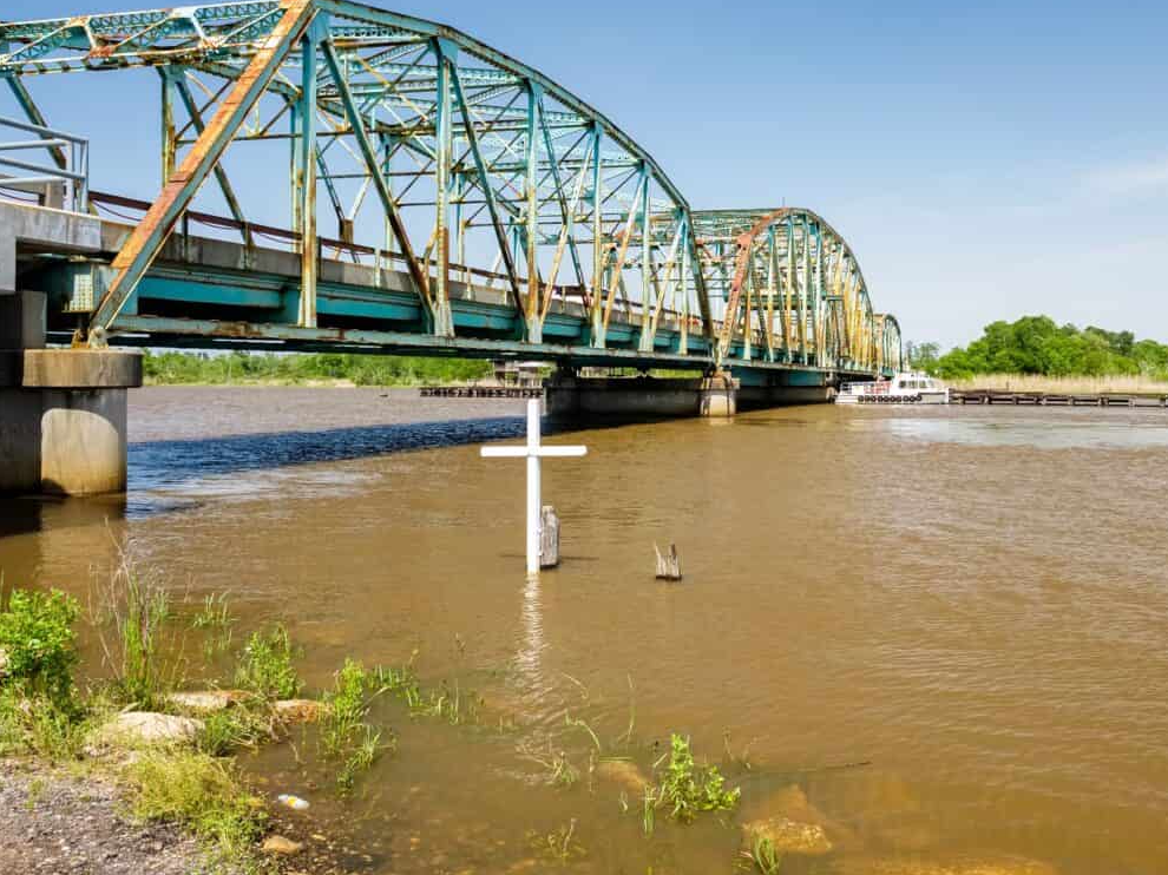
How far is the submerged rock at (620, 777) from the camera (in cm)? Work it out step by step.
Opposite edges: (601, 761), (647, 787)
Real size ~ 35.7 cm
Size in pixels = sqrt((647 - 601)**2 + (787 - 761)**2) = 53 px
Focal length ~ 960 px
Depth = focal length * real size / size in pixels = 960 * 35.7 / 53 = 646.6 cm
